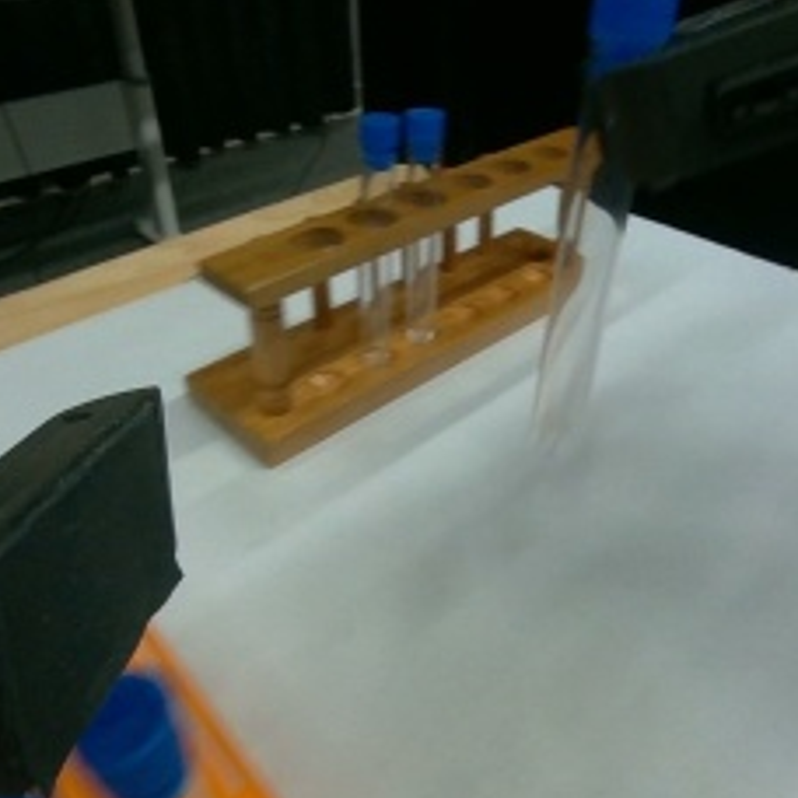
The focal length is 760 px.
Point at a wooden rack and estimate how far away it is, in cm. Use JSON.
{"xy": [295, 386], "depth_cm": 34.7}
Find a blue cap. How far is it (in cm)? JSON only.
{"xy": [155, 775], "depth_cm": 17.0}
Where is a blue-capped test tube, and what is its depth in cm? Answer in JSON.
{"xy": [425, 117], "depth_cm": 32.4}
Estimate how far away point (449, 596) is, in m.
0.272
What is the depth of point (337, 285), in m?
0.453
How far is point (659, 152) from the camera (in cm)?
14.7
